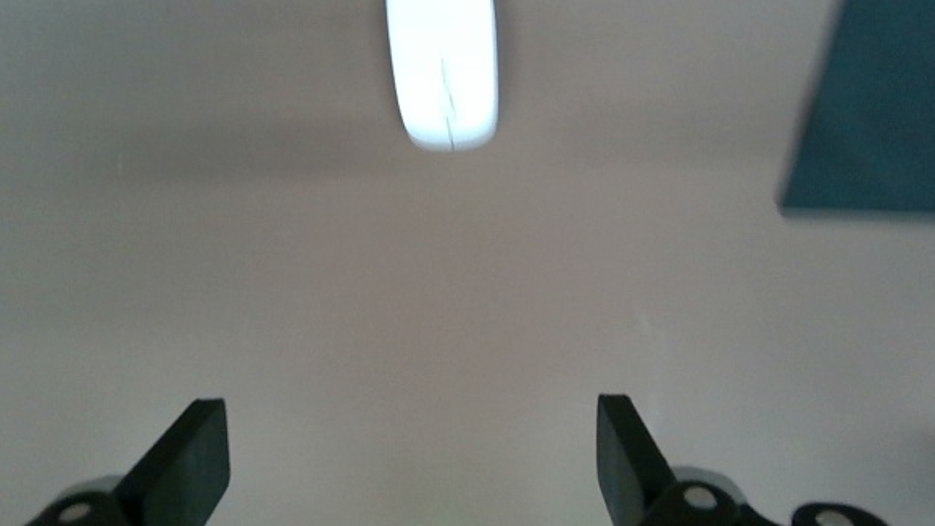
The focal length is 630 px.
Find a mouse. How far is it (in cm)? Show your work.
Location: (442, 47)
Opposite edges: (389, 48), (497, 42)
Size in the image = sqrt((497 - 389)**2 + (48 - 42)**2) = 108 px
Real size ~ 6.2 cm
Distance from the camera = focal length * real size / size in the image = 630 * 6.2 / 108 = 36.2 cm
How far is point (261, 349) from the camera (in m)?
0.465
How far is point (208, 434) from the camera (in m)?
0.139
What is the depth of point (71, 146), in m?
0.390
